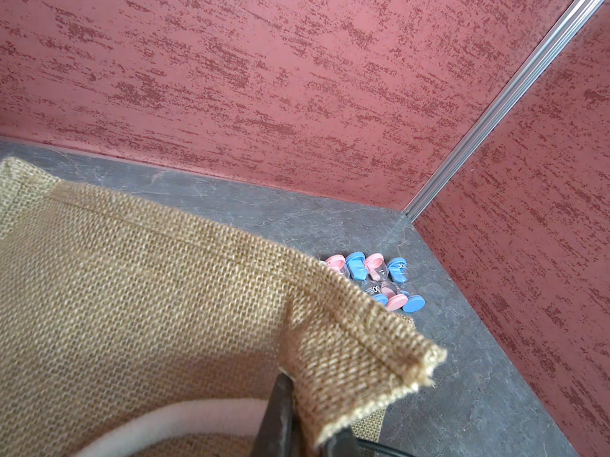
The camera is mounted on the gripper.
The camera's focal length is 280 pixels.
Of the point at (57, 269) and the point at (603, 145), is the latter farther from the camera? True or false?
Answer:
true
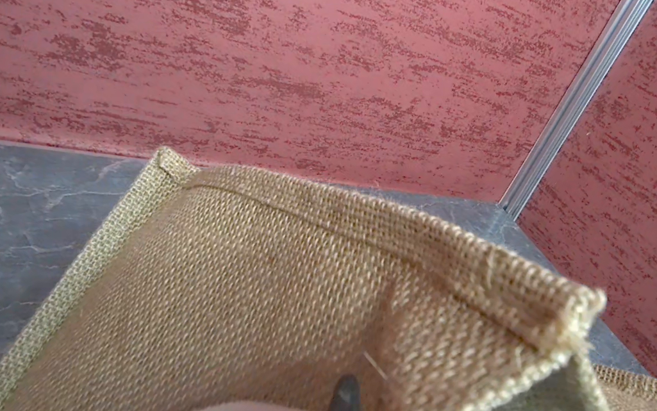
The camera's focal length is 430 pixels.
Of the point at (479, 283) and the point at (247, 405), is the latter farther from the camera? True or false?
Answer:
true
